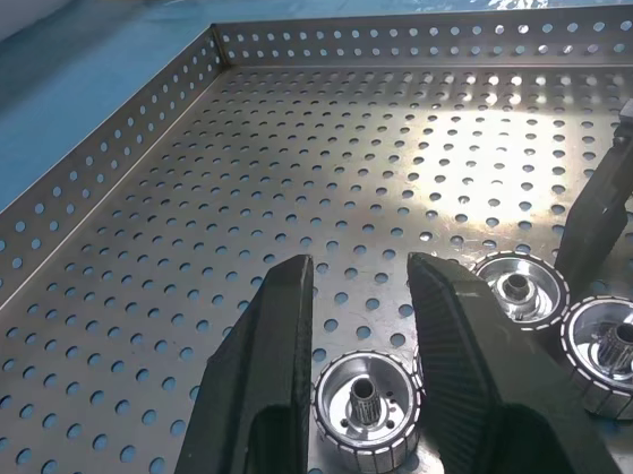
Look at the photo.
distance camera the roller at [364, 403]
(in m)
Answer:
The depth is 0.150 metres.
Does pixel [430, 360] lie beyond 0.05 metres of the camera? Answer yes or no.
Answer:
Yes.
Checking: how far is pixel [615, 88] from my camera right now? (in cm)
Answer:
Somewhere near 27.5 centimetres.
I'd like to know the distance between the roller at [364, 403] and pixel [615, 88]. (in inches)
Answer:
roughly 10.2 inches
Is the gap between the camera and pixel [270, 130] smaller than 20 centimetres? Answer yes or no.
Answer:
No.
